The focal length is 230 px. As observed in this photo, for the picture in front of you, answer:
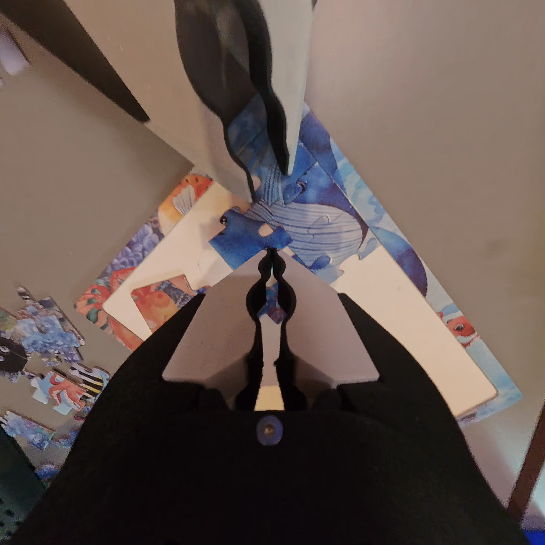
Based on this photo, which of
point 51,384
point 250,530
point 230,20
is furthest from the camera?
point 51,384

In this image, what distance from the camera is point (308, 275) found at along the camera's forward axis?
106mm

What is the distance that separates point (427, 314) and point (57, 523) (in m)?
0.200

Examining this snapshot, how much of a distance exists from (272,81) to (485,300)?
0.194 meters

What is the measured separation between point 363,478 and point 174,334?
2.46 inches

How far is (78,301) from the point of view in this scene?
17.7 cm

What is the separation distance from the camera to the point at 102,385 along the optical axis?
0.675 ft

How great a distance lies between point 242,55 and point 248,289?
0.116 m

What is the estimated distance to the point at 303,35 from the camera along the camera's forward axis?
8.2 cm

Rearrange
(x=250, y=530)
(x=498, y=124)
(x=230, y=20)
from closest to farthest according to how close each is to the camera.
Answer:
(x=250, y=530) < (x=230, y=20) < (x=498, y=124)

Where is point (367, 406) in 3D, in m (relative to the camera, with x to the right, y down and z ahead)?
(0.024, 0.034, 0.058)

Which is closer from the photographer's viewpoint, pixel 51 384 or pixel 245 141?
pixel 245 141

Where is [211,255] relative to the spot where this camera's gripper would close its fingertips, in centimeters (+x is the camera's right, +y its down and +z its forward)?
(-4.4, 0.3, 0.8)

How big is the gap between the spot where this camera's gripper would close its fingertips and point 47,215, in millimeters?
155

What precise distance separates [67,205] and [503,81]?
10.50 inches

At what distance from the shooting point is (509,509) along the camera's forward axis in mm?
241

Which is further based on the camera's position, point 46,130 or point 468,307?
point 468,307

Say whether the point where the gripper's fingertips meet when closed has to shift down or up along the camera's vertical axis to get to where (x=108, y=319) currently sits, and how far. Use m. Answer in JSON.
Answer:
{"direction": "down", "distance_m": 0.052}

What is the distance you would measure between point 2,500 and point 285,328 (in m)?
0.394

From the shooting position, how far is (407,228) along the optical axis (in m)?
0.149

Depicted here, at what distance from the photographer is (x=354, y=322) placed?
0.082 meters

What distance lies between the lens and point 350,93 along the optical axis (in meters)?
0.126

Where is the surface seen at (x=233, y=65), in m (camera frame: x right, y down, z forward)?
(-0.021, -0.112, 0.123)

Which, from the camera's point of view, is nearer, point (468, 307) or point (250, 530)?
point (250, 530)

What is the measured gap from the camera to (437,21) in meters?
0.114

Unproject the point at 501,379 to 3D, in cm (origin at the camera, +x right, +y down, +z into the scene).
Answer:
(18.6, 8.6, 18.5)

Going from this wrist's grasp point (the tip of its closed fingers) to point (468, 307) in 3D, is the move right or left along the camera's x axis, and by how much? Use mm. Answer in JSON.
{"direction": "right", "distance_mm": 142}
